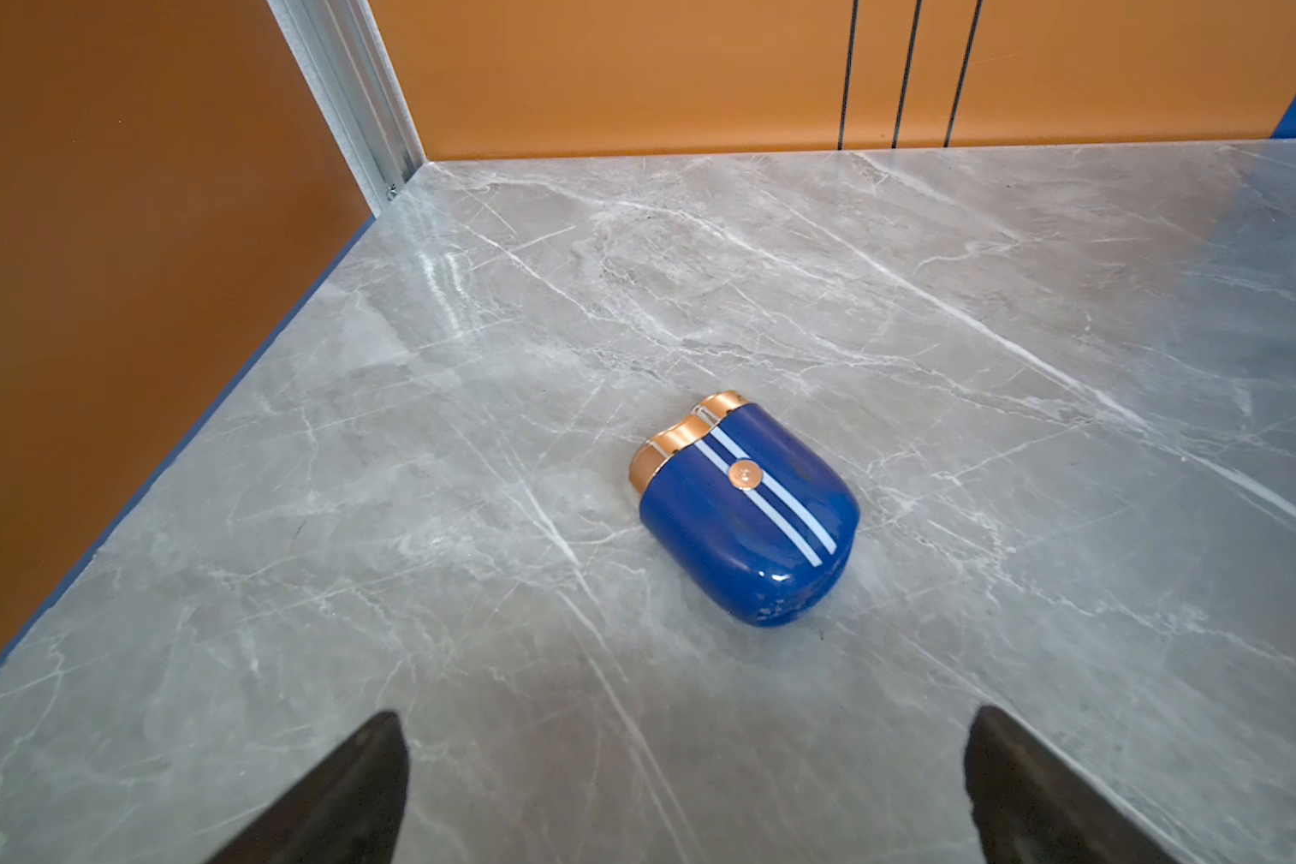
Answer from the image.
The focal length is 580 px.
For a 10 centimetres opening, is the blue case narrow enough?
Options: Yes | No
-> Yes
Can you tell how far the blue case is from the camera?
Options: 6.7 centimetres | 26.5 centimetres | 10.6 centimetres | 16.7 centimetres
-> 16.7 centimetres
